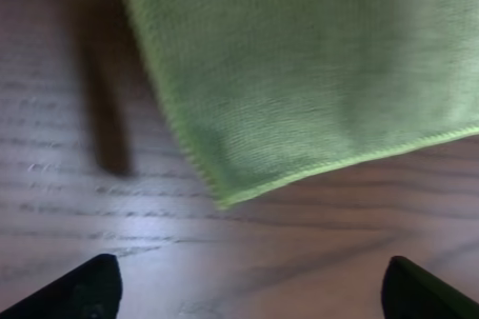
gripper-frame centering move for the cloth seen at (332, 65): You'd move 30 mm to the right and 47 mm up.
